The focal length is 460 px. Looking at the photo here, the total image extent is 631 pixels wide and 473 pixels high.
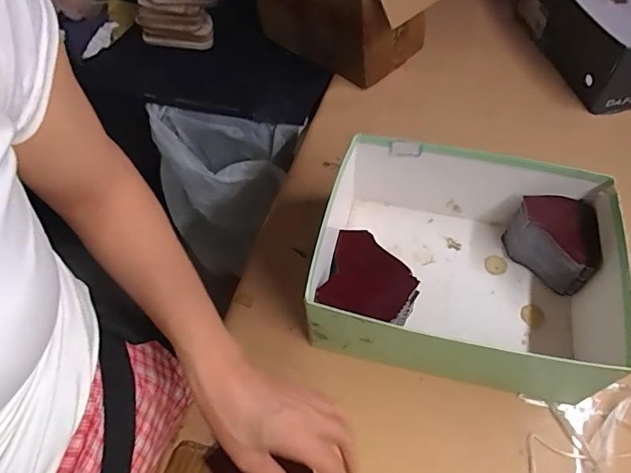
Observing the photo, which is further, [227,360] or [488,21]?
[488,21]

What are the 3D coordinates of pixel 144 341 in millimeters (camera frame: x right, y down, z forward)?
(-146, 90, 406)

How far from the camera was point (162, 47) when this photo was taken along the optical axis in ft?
2.948

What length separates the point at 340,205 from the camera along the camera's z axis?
1.895ft

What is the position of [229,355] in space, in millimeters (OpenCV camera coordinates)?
(-68, 94, 371)

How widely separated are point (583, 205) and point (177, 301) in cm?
46.5

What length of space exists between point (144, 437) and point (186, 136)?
1.769 ft

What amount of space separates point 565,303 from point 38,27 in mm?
554

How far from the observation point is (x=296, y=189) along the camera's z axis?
0.656 metres

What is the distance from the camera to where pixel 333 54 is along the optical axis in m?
0.728

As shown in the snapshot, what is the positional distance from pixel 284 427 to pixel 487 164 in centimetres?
35.9

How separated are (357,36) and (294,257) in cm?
34.7

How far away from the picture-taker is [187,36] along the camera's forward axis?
0.867 metres

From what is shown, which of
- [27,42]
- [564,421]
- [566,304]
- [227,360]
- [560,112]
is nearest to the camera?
[27,42]

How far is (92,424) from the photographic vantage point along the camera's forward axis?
0.345 m

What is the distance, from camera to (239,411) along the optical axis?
35.2 cm

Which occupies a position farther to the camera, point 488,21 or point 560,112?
point 488,21

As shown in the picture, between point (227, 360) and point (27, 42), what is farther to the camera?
point (227, 360)

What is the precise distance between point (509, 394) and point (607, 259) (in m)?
0.181

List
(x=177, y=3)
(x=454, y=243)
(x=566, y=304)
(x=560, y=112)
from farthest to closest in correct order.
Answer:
(x=177, y=3), (x=560, y=112), (x=454, y=243), (x=566, y=304)

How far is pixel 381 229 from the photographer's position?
2.005ft

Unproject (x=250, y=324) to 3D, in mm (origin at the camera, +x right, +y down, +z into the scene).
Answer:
(-75, 103, 545)

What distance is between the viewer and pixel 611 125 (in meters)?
0.694
